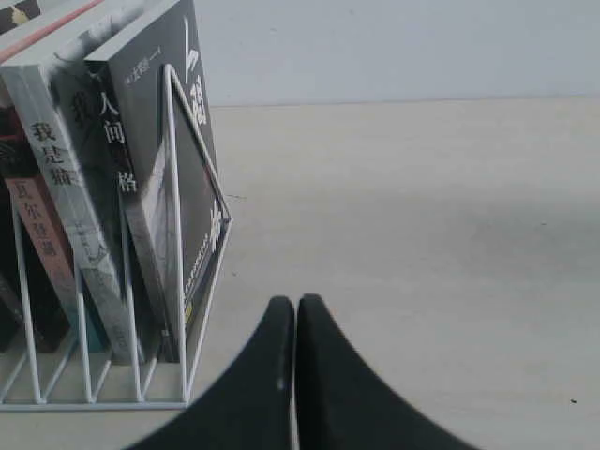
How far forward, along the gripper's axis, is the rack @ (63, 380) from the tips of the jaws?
15.3 cm

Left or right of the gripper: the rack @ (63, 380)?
left

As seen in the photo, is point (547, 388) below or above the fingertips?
below

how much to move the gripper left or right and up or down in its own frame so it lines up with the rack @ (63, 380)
left: 15.6 cm and down: 14.7 cm

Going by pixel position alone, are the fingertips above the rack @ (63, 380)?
yes

